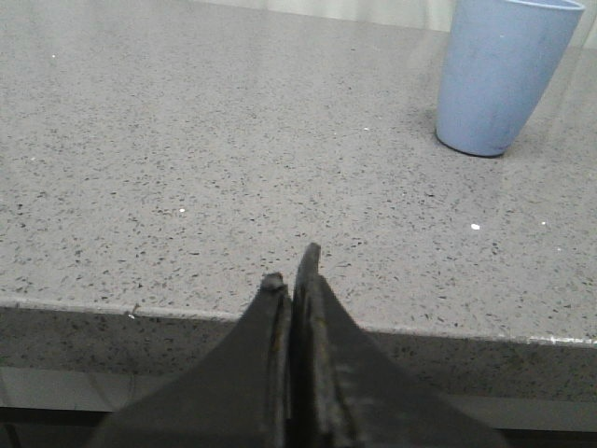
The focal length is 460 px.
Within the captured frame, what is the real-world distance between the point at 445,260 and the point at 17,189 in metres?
0.22

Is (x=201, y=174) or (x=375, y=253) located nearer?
(x=375, y=253)

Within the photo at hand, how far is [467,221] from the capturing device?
10.40 inches

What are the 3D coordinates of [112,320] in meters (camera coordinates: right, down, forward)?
(-0.074, 0.046, 0.182)

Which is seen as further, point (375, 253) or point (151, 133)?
point (151, 133)

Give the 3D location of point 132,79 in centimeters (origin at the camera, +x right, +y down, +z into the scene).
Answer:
(-14.4, -10.7, 39.8)

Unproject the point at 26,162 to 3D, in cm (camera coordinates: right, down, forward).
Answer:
(-15.6, -2.3, 26.4)

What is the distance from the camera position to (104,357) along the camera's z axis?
19.1 centimetres

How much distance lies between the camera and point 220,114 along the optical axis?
357 millimetres

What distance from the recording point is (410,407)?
0.07m

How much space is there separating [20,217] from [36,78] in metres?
0.20

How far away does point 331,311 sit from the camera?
0.10m

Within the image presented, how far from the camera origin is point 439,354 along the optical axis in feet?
0.63

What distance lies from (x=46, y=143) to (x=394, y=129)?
0.821 ft

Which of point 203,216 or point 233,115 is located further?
point 233,115

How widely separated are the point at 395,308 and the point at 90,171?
18.6 centimetres

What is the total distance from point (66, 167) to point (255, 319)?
21.6cm

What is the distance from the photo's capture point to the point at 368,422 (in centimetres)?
6.1

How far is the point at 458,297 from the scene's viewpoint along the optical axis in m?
0.21

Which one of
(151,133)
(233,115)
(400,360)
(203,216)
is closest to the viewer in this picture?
(400,360)

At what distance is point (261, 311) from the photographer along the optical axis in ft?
0.32

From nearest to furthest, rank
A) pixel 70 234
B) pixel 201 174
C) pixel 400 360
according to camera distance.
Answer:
pixel 400 360 < pixel 70 234 < pixel 201 174

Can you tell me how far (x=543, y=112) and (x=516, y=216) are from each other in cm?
23.0
